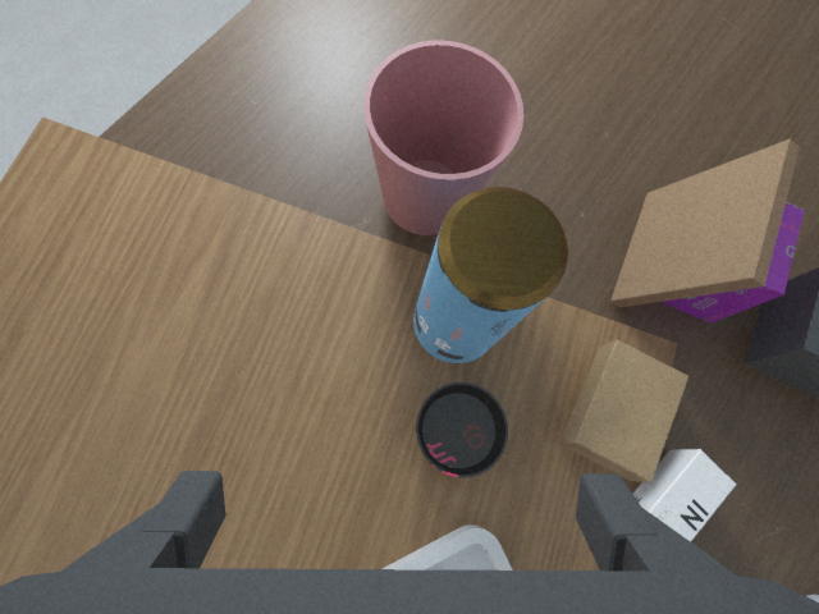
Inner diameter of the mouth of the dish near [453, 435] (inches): 2.0 inches
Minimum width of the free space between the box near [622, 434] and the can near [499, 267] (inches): 2.5 inches
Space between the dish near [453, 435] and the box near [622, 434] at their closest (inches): 1.4 inches
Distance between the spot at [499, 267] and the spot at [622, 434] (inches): 6.1 inches
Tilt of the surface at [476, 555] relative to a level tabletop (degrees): 0°
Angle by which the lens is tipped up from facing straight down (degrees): 16°
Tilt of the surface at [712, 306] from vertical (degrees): 0°
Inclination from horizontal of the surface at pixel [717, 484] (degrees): 0°
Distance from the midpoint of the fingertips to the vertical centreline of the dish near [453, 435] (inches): 2.0 inches
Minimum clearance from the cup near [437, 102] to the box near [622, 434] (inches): 4.7 inches
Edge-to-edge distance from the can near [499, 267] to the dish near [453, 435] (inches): 0.5 inches
